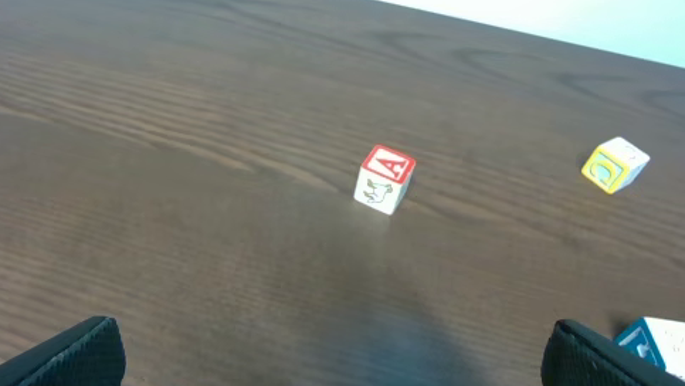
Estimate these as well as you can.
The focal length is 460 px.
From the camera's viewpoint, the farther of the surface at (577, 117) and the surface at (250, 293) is the surface at (577, 117).
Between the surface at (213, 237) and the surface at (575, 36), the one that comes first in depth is the surface at (213, 237).
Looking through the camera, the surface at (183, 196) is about 30.5 cm away.
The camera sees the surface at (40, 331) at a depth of 23.0 cm.
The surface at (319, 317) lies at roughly 26.1 cm from the camera.
